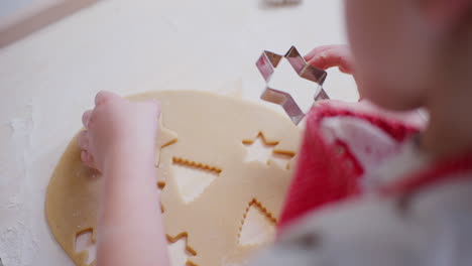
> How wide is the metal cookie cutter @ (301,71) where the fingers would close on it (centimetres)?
6.0 cm
